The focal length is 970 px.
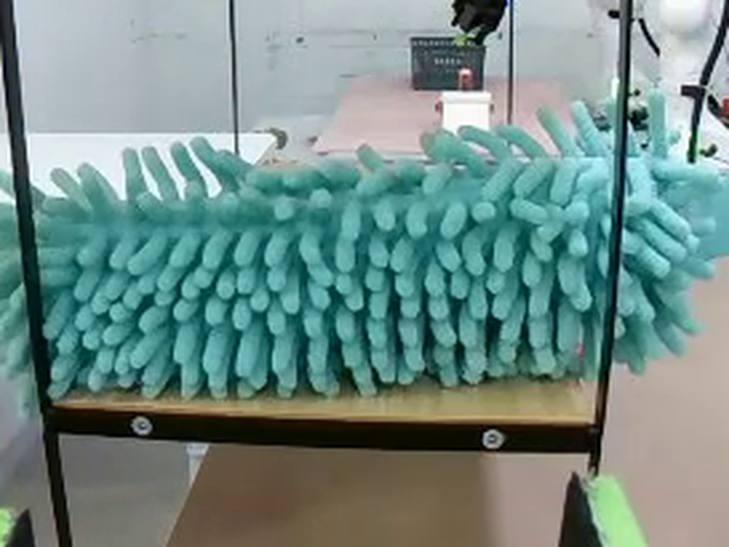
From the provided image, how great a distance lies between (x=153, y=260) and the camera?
348 millimetres

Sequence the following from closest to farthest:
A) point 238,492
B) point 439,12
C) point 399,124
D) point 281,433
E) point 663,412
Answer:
point 281,433, point 238,492, point 663,412, point 399,124, point 439,12

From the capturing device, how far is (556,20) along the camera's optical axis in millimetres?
3087

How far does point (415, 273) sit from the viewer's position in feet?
1.150

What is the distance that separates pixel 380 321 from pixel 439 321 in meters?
0.021

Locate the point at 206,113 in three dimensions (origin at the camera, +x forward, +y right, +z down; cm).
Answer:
(363.8, -59.8, -61.4)

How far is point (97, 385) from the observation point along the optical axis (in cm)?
35.6

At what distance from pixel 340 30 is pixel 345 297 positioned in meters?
3.317

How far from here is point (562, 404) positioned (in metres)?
0.350

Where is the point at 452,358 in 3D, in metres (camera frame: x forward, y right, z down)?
(0.359, 0.033, 0.032)

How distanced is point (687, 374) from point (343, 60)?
9.774ft

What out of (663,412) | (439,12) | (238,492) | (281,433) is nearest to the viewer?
(281,433)

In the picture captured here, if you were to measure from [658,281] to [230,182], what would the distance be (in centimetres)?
16.4

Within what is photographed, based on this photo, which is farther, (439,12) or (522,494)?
(439,12)

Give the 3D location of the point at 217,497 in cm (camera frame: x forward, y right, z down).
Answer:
(58.1, -8.8, 13.9)

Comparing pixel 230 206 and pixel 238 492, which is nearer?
pixel 230 206

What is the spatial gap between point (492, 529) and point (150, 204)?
1.012 feet

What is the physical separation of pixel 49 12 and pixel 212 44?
1.004 meters

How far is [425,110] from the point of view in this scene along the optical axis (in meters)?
2.216

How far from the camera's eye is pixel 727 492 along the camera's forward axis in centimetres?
58.5

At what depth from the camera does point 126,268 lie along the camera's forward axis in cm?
34.8

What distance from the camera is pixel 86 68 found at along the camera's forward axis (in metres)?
2.942
